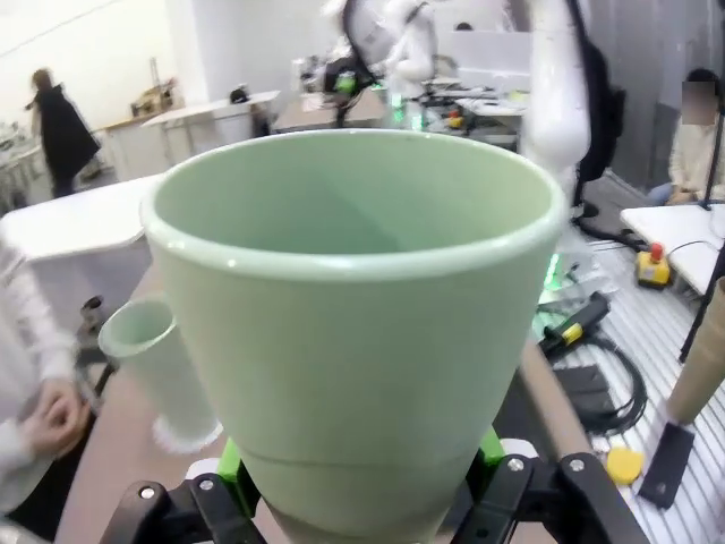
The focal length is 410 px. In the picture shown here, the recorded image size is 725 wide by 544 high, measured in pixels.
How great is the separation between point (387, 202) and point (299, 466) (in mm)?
74

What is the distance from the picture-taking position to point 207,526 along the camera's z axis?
8.3 cm

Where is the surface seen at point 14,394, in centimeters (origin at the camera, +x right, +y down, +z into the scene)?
(-49.8, 17.1, 41.9)

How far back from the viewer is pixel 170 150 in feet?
12.013

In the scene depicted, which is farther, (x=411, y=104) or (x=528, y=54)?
(x=411, y=104)

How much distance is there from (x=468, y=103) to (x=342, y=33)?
1795mm

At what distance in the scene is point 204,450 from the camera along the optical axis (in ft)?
1.345

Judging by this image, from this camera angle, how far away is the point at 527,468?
0.298 feet

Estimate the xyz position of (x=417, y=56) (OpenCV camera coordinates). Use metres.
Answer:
(0.288, -1.123, 1.884)

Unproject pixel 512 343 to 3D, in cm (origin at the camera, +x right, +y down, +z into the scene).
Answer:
(2.7, 1.2, 6.8)

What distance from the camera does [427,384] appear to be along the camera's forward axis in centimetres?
6.2

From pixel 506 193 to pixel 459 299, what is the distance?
1.75 inches

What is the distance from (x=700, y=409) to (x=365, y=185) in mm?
685

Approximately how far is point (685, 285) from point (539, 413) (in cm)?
71.6

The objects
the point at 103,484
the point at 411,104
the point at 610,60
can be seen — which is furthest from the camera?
the point at 610,60

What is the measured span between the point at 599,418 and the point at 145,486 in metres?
0.636

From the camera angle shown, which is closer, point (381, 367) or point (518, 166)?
point (381, 367)

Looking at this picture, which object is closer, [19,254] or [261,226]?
[261,226]

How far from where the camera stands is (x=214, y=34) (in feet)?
11.021

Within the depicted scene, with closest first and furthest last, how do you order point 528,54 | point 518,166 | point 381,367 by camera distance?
point 381,367 < point 518,166 < point 528,54

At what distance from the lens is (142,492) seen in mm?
82

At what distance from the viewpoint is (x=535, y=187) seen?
3.10 inches

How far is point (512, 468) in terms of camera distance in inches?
3.61
